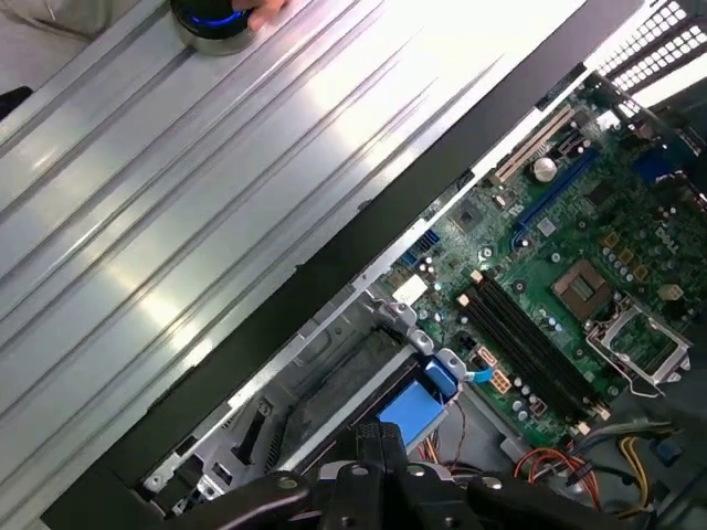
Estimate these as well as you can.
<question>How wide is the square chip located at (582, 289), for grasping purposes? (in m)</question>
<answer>0.038</answer>
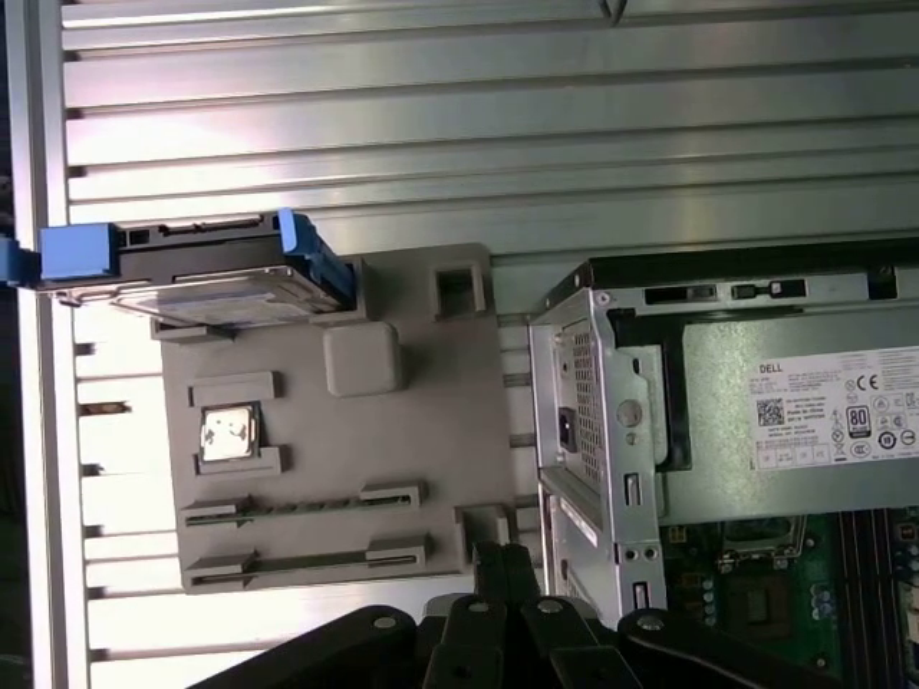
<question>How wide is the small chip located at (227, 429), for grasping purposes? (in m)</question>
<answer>0.035</answer>
